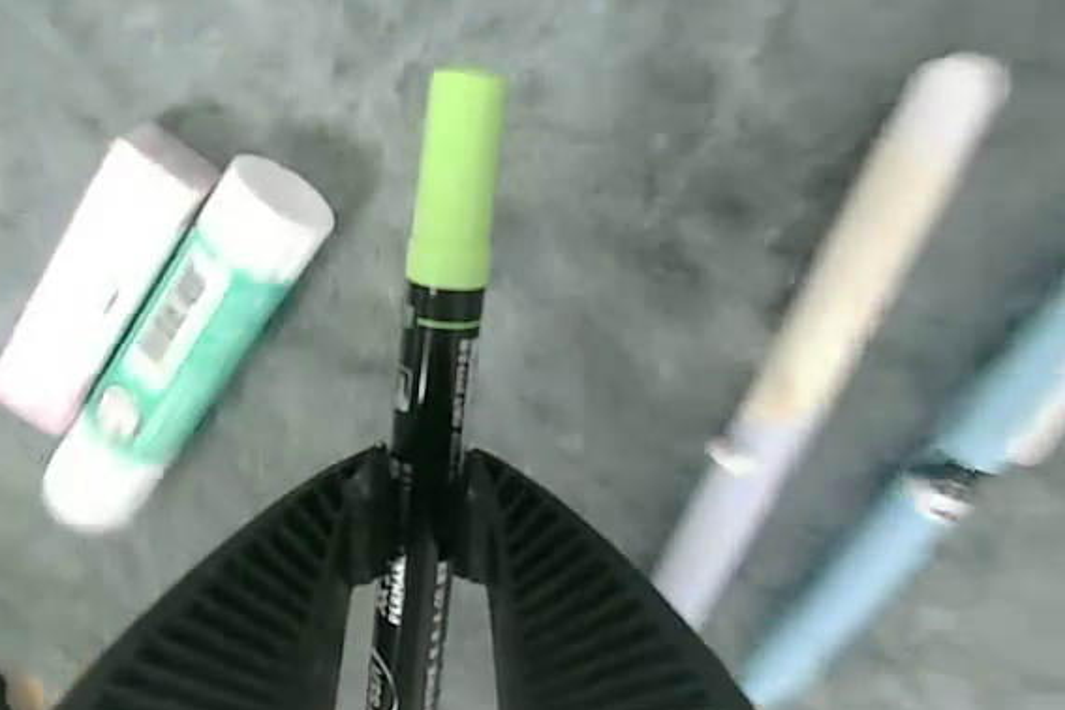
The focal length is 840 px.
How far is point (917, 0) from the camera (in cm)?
14.1
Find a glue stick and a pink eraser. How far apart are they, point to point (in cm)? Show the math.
Glue stick: pixel (262, 226), depth ≈ 14.7 cm
Pink eraser: pixel (149, 188), depth ≈ 14.7 cm
Offset across the image ≈ 2.0 cm
Depth offset = 14.7 - 14.7 = 0.0 cm
Distance = sqrt(offset across the image^2 + depth offset^2) = sqrt(2.0^2 + 0.0^2) = 2.0 cm
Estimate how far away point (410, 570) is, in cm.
13.0
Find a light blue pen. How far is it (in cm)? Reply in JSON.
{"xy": [1009, 417], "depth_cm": 15.8}
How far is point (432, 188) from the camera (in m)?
0.114
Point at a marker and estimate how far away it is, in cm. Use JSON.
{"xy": [900, 194], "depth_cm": 14.5}
